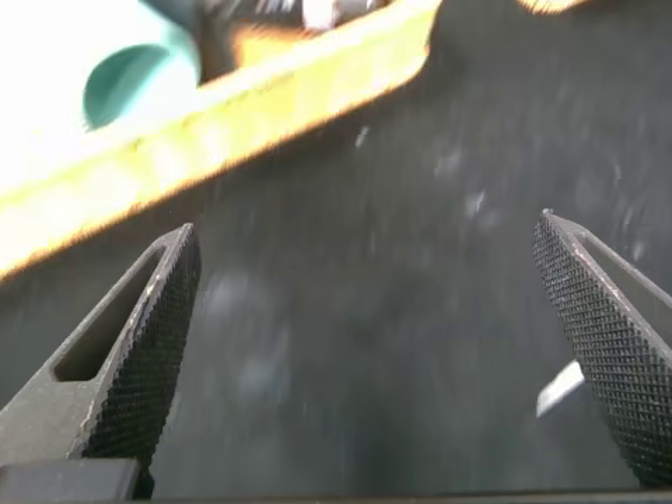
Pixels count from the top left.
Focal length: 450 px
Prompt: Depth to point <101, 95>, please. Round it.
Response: Somewhere near 29 cm.

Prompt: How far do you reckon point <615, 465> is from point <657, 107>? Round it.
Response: Just about 25 cm.

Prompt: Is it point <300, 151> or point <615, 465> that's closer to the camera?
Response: Point <615, 465> is closest.

